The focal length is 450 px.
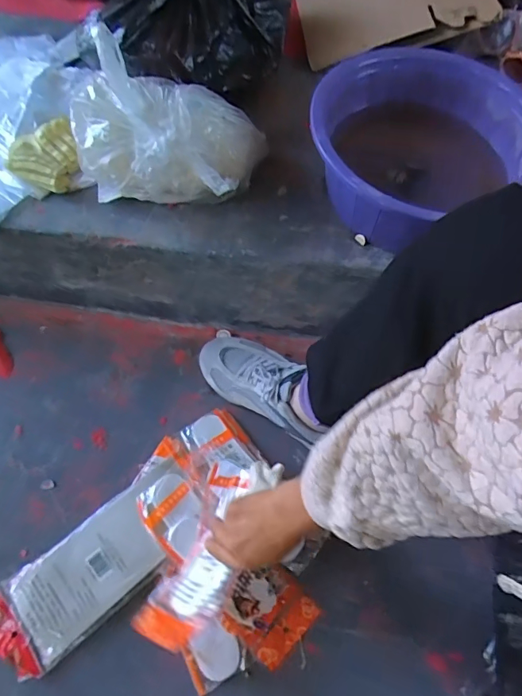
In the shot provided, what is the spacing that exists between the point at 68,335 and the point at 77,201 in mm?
205

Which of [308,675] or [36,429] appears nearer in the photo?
[308,675]

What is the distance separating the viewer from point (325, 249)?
0.568 m

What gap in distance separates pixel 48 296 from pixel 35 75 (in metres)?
0.306

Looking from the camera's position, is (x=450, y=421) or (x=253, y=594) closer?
(x=450, y=421)

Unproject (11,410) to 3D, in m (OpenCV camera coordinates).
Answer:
(-0.347, 0.087, 0.631)

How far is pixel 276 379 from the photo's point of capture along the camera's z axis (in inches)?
22.66

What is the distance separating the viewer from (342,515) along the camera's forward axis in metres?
0.324

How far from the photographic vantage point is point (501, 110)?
1.888 ft

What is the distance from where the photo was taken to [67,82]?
664 mm

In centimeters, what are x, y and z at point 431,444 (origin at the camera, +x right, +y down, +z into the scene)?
(9.4, 5.3, 25.1)

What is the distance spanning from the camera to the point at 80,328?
695 millimetres

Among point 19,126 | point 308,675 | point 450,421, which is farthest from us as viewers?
point 19,126

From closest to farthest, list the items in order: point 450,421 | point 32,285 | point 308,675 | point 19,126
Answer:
point 450,421 → point 308,675 → point 19,126 → point 32,285

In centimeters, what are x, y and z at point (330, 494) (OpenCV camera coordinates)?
(5.3, 11.2, 34.7)

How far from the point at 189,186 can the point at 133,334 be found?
0.807 ft

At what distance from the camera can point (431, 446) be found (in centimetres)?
25.0

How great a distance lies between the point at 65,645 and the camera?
0.515m

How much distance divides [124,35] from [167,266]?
0.944 ft

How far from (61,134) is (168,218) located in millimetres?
183

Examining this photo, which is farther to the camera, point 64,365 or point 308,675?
point 64,365

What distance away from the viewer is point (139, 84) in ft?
1.688

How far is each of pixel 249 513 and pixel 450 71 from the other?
0.597 meters
